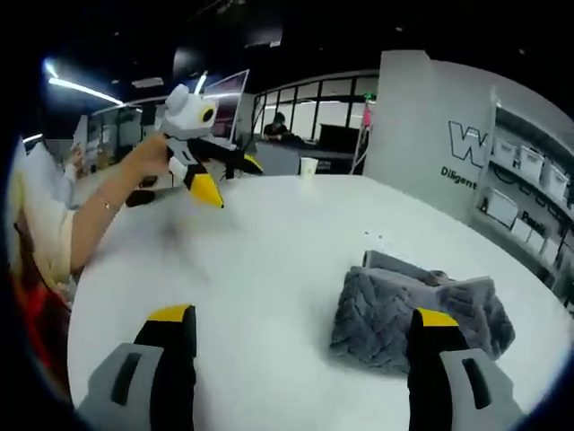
From where this photo was taken, how far away is the spot at <204, 109> (metres)? Just the number. 0.21
From where this photo was taken, how far away is the spot at <453, 206> (metres)? Just the number. 1.78
From where this photo was taken, how far away is the spot at <459, 210> (metres)? Just the number. 1.72
From where this photo was taken, how far away is the spot at <232, 381> (metres)? Just the number. 0.12
From where this photo was taken, how far away is the spot at <428, 153> (metres)? Just the number. 1.90
From where this photo was taken, how far away is the spot at <202, 82> (metres)? Just the number. 4.02
From this vantage point, how far off is the spot at <249, 226> (metres)? Just the number. 0.38
